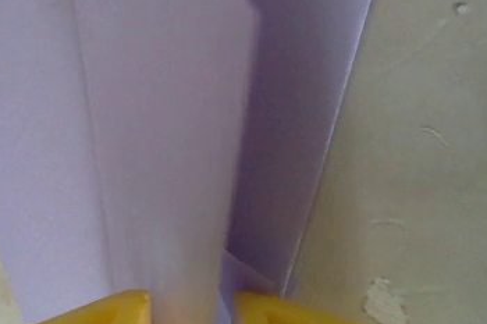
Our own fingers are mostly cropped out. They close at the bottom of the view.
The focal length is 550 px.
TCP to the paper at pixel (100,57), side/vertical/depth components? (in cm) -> left 1.8, then up 3.6, then forward 3.2
